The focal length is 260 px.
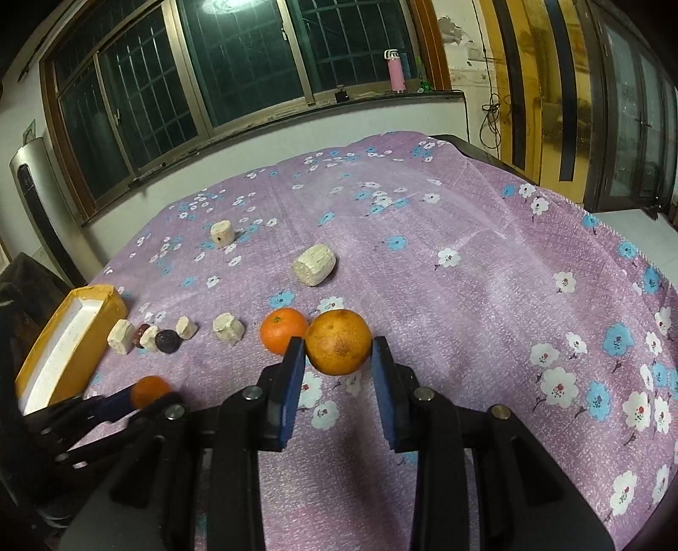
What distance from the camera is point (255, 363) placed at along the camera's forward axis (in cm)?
17.9

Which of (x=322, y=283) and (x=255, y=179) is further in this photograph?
(x=255, y=179)

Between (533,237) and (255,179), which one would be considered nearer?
(533,237)

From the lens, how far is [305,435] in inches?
5.12

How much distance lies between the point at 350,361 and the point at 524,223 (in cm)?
23.9

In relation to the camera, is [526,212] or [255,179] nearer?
[526,212]

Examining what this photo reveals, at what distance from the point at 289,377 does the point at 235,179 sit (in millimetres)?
665

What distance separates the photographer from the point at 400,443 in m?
0.062

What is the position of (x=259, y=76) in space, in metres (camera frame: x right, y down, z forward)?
(-0.404, -1.066, 1.017)

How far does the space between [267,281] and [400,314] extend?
137 millimetres

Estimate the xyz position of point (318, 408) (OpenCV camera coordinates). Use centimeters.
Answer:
(-1.0, 7.7, 14.2)

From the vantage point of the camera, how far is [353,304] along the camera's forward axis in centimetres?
19.6

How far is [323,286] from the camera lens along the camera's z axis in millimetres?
227

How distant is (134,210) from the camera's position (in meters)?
1.285

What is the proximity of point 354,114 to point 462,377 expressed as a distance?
48.91 inches

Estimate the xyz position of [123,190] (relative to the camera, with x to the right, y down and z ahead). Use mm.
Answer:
(-1429, -596, 1237)

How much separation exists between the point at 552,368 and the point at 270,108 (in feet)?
4.766

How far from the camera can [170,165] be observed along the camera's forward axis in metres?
1.144

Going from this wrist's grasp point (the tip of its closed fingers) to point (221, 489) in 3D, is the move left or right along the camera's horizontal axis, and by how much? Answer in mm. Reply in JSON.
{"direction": "left", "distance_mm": 26}

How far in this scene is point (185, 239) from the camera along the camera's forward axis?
411 millimetres

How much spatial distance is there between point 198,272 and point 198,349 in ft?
0.441

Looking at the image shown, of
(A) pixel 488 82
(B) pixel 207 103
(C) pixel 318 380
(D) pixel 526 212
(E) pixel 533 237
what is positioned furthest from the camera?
(B) pixel 207 103

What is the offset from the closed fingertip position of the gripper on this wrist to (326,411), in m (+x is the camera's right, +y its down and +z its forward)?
(-0.007, 0.041, 0.011)

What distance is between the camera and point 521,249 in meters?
0.189

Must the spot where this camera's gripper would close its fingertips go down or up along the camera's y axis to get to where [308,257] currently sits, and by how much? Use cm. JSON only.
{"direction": "up", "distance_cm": 5.5}

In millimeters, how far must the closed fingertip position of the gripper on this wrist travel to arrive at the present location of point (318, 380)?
41

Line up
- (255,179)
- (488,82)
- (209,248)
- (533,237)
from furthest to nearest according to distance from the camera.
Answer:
1. (488,82)
2. (255,179)
3. (209,248)
4. (533,237)
